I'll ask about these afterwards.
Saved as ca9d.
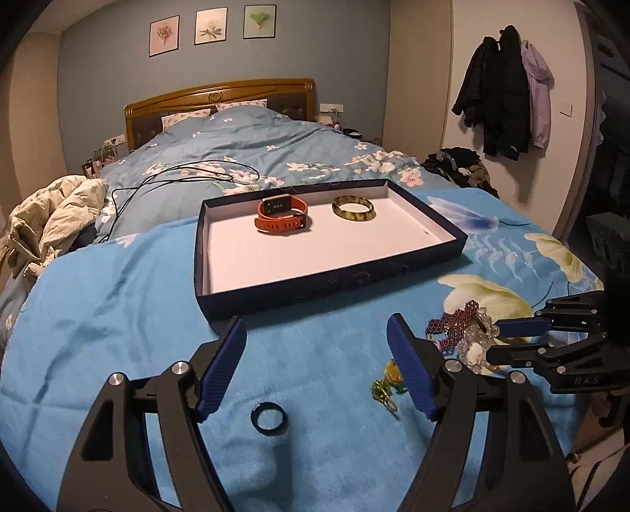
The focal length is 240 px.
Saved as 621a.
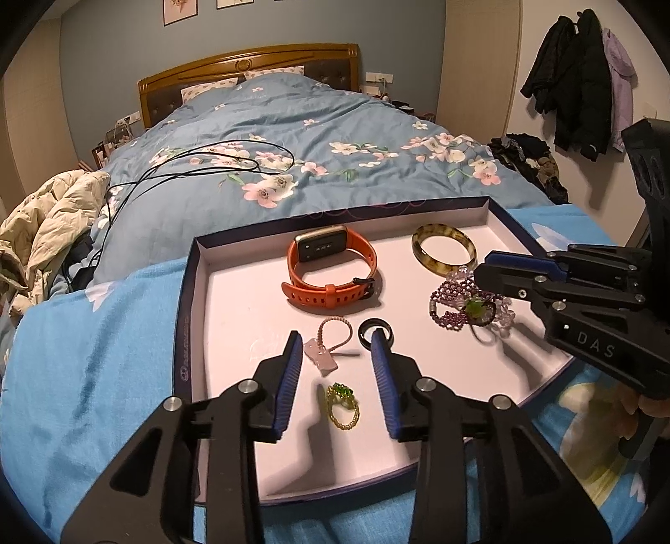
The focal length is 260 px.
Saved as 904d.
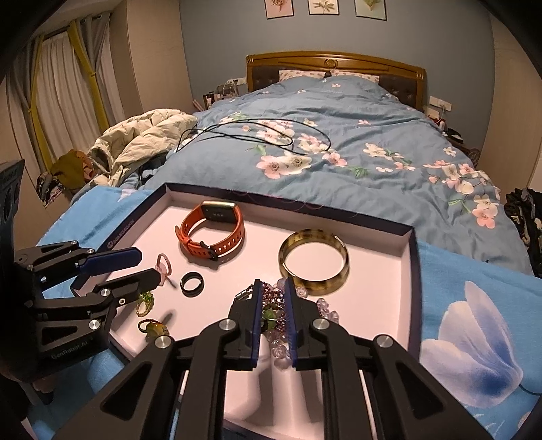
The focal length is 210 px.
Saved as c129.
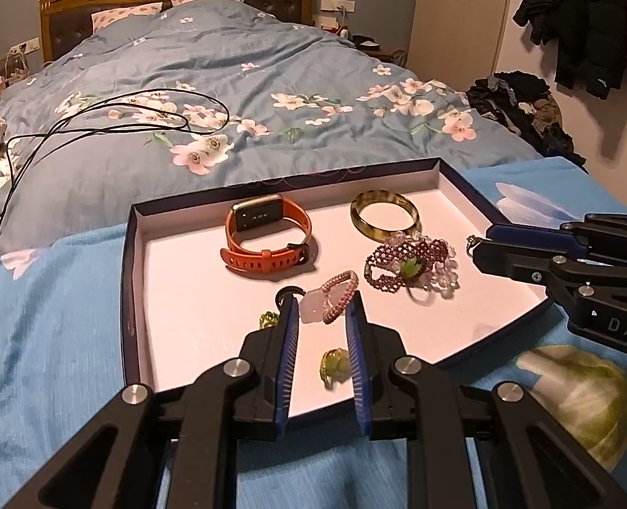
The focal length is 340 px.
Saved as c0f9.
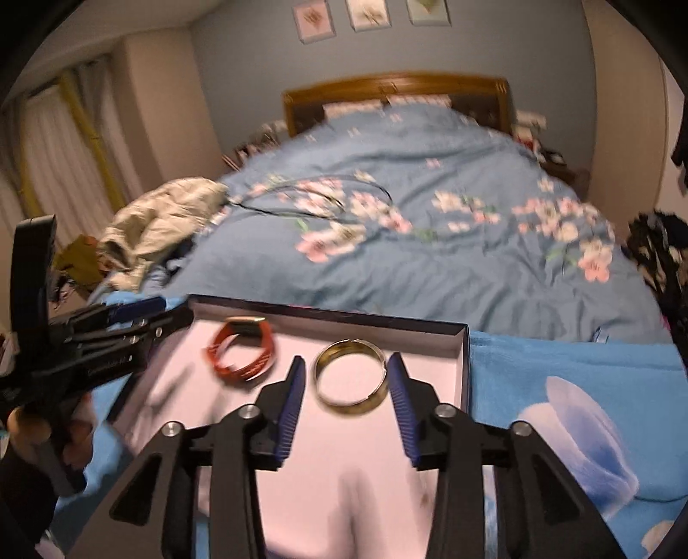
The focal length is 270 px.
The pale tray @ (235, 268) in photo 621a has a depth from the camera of 0.20 meters.
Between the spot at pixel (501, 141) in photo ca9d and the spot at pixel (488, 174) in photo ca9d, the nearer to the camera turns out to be the spot at pixel (501, 141) in photo ca9d.
